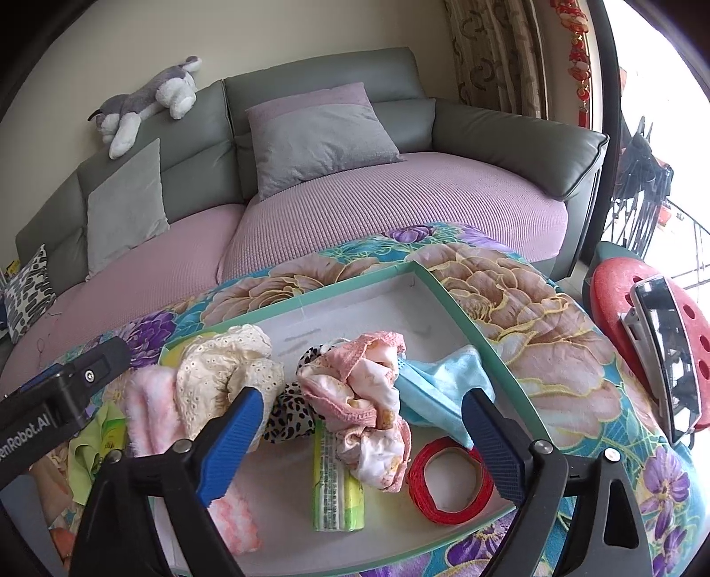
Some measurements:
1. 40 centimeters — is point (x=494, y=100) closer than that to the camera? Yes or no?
No.
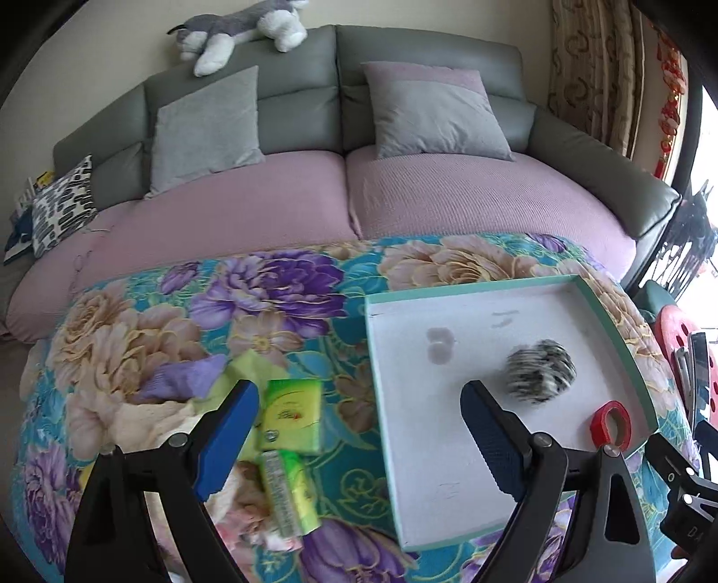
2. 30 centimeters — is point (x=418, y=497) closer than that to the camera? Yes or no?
Yes.
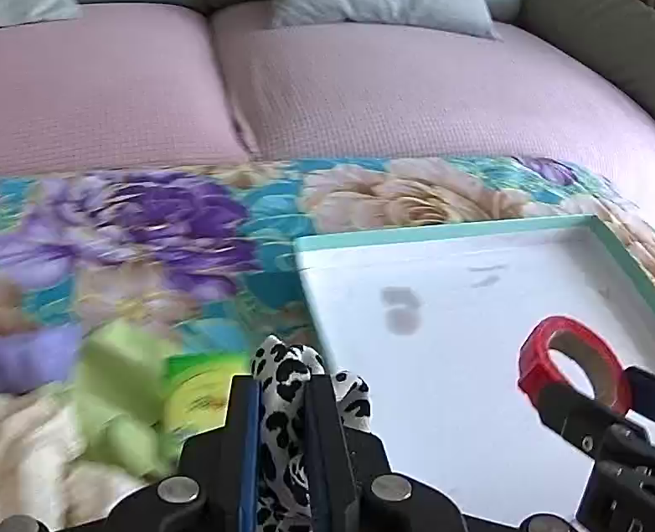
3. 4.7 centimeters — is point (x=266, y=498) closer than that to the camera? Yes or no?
No.
